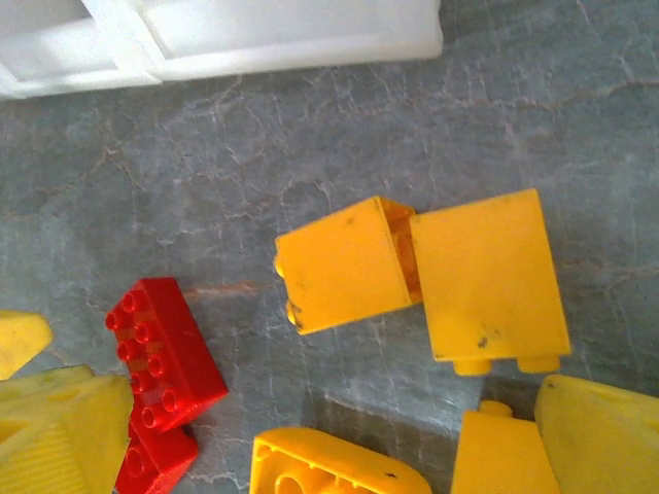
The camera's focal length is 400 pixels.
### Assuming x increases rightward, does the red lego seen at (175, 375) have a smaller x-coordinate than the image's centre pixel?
Yes.

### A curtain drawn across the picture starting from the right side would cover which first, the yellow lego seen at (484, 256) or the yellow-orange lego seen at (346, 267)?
The yellow lego.

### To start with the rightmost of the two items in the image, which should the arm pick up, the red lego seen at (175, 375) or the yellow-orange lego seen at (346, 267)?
The yellow-orange lego.

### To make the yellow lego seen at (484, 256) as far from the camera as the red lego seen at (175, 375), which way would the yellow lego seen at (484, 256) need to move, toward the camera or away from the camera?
Away from the camera.

